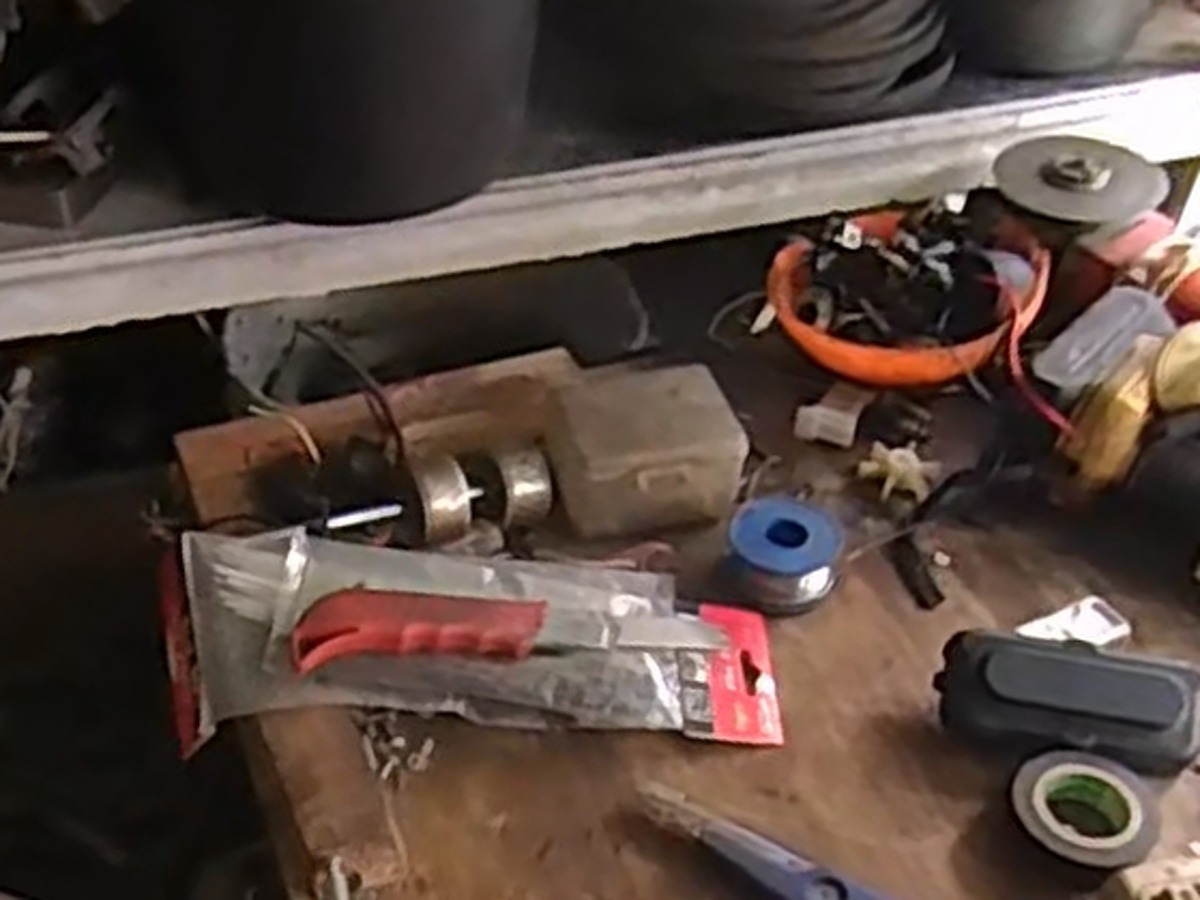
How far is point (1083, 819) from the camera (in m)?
0.557
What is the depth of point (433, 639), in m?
0.611
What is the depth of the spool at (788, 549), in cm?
67.6
